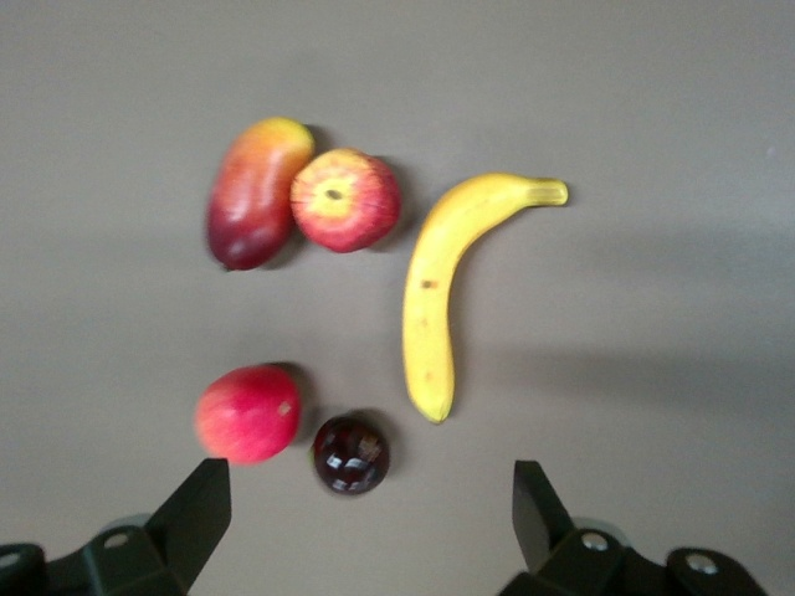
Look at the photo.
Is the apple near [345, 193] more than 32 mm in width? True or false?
True.

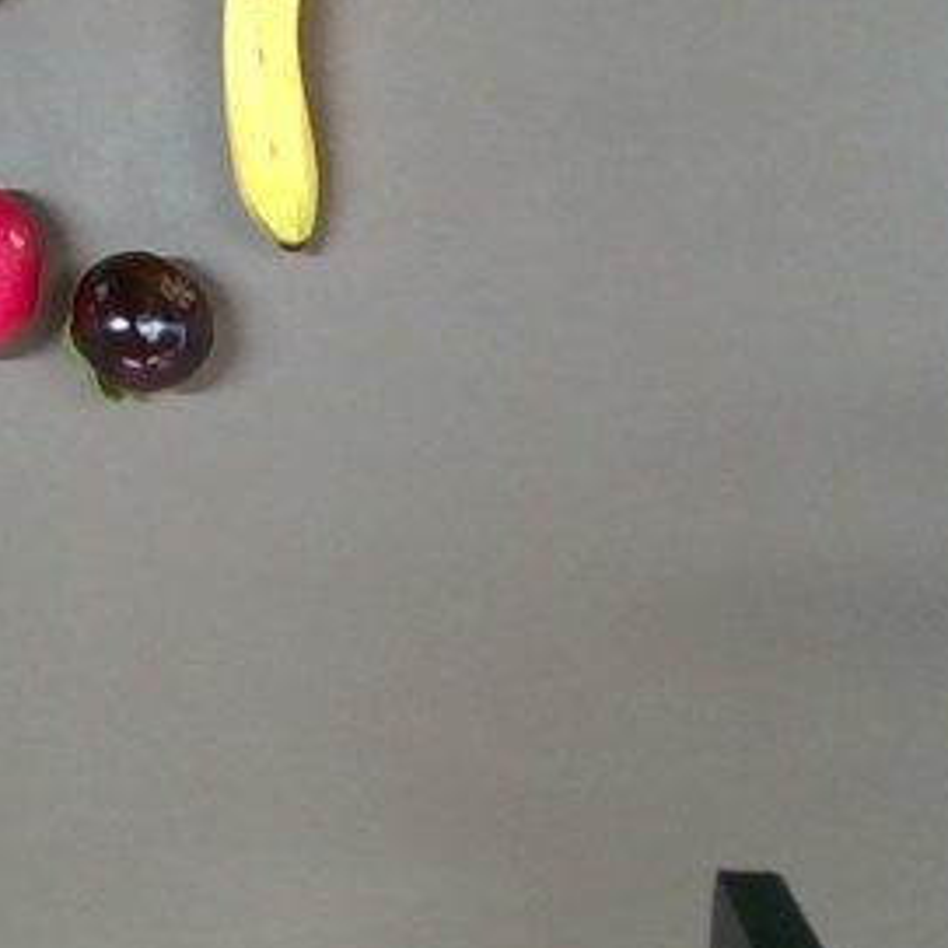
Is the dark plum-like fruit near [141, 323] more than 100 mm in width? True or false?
False.

